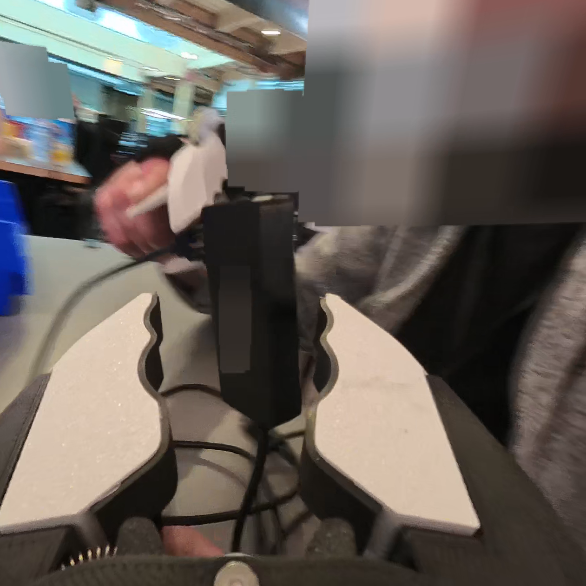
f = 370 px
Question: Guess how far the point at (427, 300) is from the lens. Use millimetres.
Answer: 383 mm.

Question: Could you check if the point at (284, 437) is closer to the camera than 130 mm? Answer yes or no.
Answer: No.

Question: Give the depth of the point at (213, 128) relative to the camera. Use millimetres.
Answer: 240 mm.

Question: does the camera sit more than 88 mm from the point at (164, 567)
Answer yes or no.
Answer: No.

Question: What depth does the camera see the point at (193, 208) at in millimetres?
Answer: 180 mm.

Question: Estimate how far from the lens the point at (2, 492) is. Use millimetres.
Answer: 54 mm.

